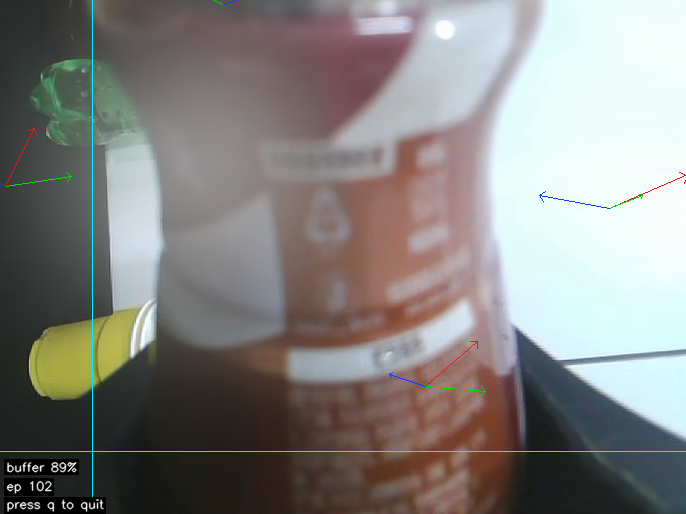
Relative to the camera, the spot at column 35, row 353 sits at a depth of 0.235 m.
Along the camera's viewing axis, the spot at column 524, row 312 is 0.351 m out.
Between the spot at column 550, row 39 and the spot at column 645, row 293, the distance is 0.181 m.
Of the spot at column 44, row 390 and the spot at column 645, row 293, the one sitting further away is the spot at column 645, row 293.
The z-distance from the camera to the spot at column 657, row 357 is 0.351 m.
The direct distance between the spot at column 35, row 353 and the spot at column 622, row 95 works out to 0.374 m.
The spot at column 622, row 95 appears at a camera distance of 0.355 m.
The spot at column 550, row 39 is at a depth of 0.356 m.
